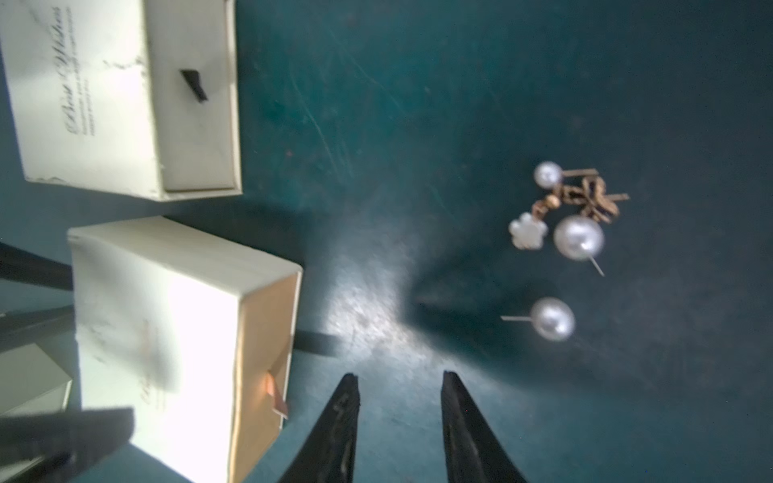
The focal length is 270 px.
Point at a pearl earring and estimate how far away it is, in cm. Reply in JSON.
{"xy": [551, 316], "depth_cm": 9.7}
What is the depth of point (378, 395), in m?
0.13
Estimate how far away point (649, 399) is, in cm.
9.9
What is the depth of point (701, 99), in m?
0.08
